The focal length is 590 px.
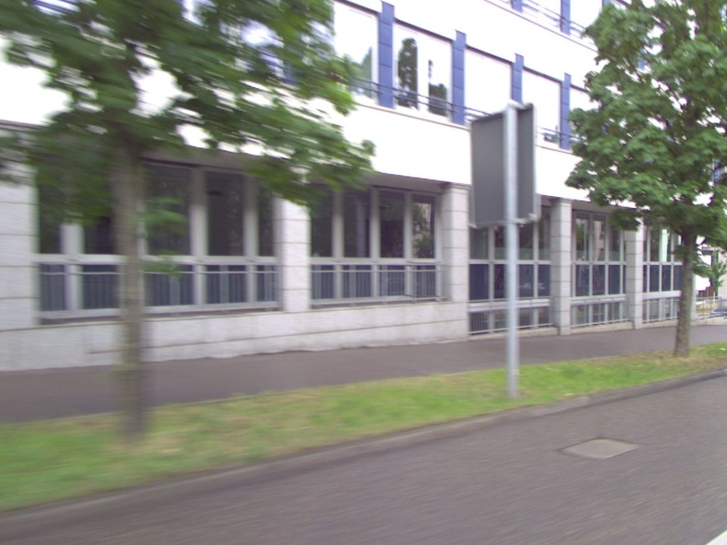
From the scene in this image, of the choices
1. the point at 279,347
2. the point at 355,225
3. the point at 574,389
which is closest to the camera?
the point at 574,389

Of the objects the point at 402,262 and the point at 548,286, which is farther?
the point at 548,286

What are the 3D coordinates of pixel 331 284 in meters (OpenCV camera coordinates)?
(-0.82, 0.30, 15.39)

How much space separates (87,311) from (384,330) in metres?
6.22

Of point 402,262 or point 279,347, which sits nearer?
point 279,347

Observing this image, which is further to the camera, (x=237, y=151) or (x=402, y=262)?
(x=402, y=262)

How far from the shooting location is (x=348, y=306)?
13.2 metres

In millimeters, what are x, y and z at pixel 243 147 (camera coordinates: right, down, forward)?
(-1266, -1269, 6369)

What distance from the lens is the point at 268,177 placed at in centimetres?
690

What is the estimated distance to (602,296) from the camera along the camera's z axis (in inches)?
921

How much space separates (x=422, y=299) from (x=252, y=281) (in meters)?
5.16

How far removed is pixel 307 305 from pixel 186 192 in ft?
12.7

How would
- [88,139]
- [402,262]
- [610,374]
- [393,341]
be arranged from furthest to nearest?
[402,262]
[393,341]
[610,374]
[88,139]

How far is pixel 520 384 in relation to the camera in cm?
862

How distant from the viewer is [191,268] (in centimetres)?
1310

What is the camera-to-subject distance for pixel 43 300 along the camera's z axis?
9.70m

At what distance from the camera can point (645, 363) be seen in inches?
459

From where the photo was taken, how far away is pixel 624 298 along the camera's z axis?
24.5m

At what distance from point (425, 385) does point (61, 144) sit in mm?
5344

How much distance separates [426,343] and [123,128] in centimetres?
1054

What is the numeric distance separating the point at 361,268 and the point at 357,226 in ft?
16.1

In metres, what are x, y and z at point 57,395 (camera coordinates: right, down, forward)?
(-3.79, 1.48, 7.54)

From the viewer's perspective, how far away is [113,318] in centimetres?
1065
